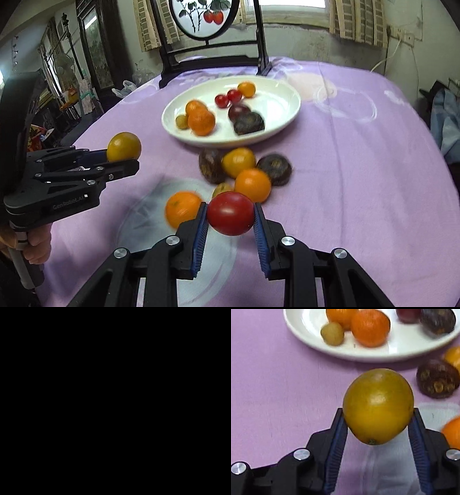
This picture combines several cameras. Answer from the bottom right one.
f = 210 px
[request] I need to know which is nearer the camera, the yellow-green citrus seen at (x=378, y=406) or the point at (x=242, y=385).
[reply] The yellow-green citrus seen at (x=378, y=406), by the look of it.
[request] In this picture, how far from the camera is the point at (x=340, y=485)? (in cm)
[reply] Roughly 17.6 cm.
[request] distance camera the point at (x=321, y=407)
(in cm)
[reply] Maybe 21.5 cm.
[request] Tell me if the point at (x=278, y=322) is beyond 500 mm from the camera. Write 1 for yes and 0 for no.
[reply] 0
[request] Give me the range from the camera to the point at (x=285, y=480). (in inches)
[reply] Approximately 2.8 in.
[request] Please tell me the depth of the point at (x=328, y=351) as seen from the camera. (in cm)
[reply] It's about 20.4 cm away.
